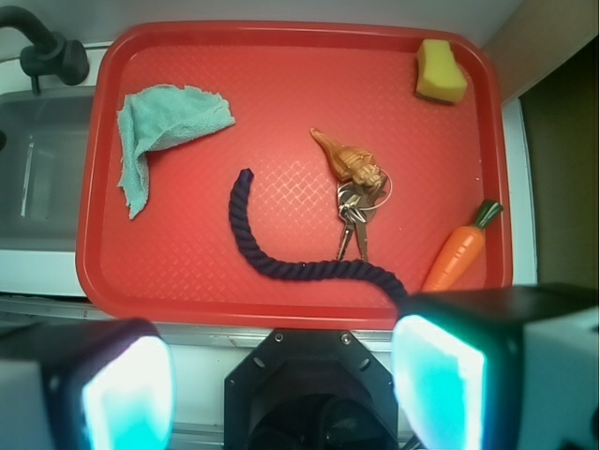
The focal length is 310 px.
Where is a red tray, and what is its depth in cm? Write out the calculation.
Pixel: (282, 67)
Endpoints: (85, 170), (506, 180)
Apparent size = sqrt((506 - 85)^2 + (180 - 170)^2) = 421 px
True size ≈ 40.4 cm
Depth = focal length * true size / apparent size = 310 * 40.4 / 421 = 29.7 cm
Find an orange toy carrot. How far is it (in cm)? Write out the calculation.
Pixel: (457, 255)
Endpoints: (448, 238), (477, 257)
Apparent size = sqrt((477 - 448)^2 + (257 - 238)^2) = 35 px
True size ≈ 3.2 cm
Depth = focal length * true size / apparent size = 310 * 3.2 / 35 = 28.3 cm
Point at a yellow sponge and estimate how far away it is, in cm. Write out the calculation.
Pixel: (441, 72)
Endpoints: (441, 101), (442, 39)
Apparent size = sqrt((442 - 441)^2 + (101 - 39)^2) = 62 px
True size ≈ 6.2 cm
Depth = focal length * true size / apparent size = 310 * 6.2 / 62 = 31.0 cm
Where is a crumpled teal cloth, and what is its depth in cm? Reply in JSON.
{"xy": [155, 132], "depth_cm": 29.4}
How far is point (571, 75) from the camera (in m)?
0.253
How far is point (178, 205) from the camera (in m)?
0.295
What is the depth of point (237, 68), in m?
0.311
